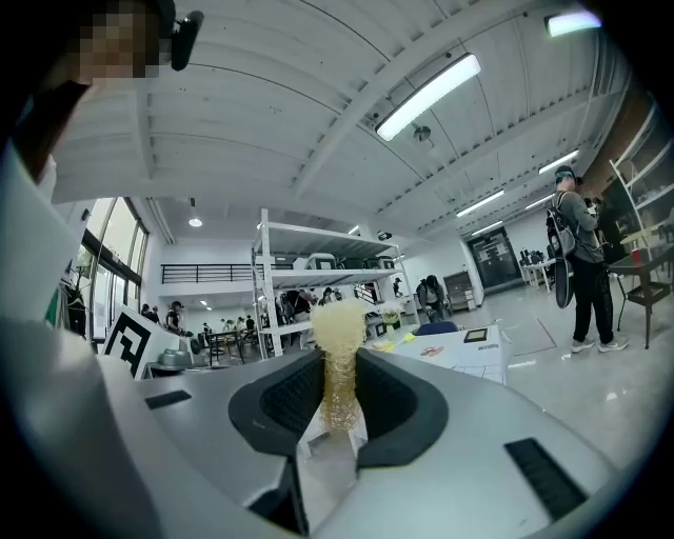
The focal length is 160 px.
the spot at pixel (x=263, y=204) observed depth:
211 cm.
the spot at pixel (x=383, y=392) distance to camera:
7 cm.
the spot at pixel (x=361, y=166) camera range:
212 cm.
range offset the spot at pixel (x=233, y=272) behind the spot at pixel (x=314, y=208):
318 cm.
nearest pick (the spot at pixel (x=450, y=264), the spot at pixel (x=244, y=174)):
The spot at pixel (x=244, y=174).
distance from the spot at pixel (x=263, y=204) to the spot at pixel (x=314, y=208):
78 cm.
